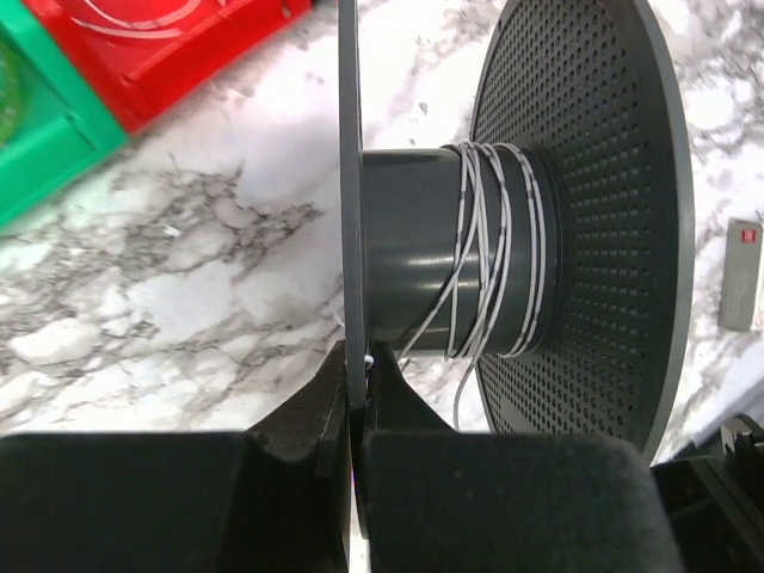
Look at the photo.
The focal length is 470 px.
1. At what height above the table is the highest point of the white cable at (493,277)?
18.3cm
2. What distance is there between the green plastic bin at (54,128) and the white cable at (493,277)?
19.7cm
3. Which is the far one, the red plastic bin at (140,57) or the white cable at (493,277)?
the red plastic bin
